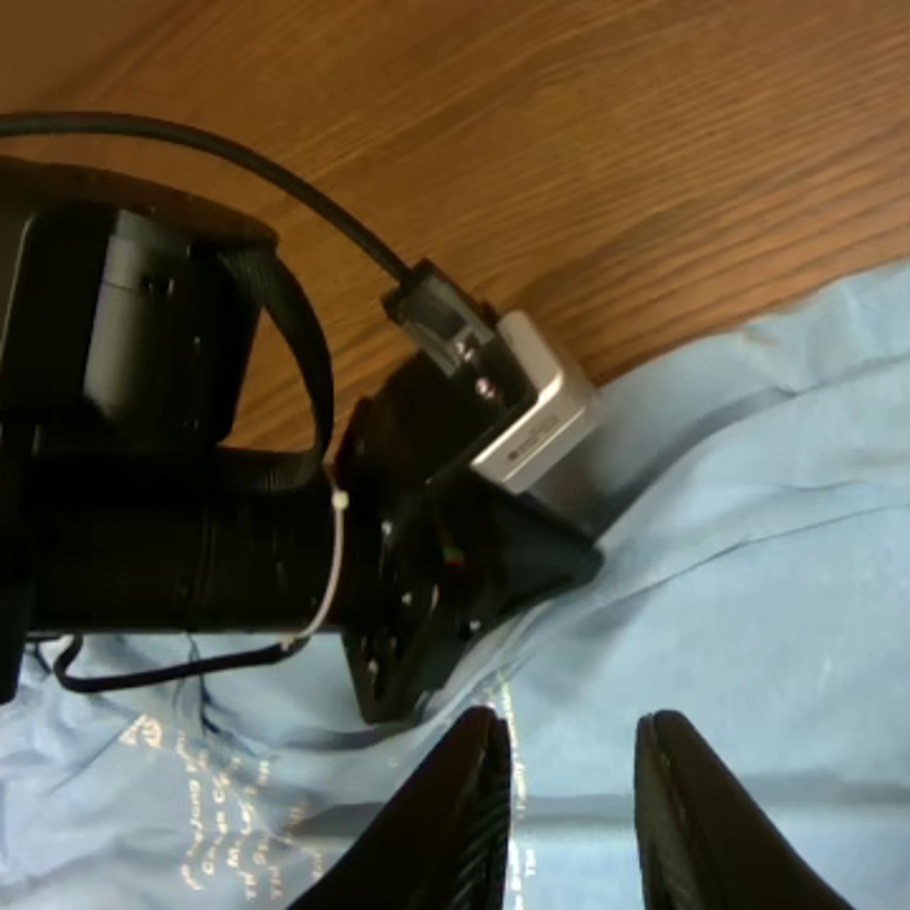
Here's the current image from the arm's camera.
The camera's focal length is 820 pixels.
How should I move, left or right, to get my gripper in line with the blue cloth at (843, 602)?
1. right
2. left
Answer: 1.
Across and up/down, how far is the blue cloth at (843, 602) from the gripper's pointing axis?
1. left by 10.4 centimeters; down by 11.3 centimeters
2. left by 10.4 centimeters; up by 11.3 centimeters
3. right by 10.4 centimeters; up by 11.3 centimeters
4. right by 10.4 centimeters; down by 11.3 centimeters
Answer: 4.
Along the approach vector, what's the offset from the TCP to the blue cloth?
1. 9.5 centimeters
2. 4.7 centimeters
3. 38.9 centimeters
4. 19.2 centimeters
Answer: 4.
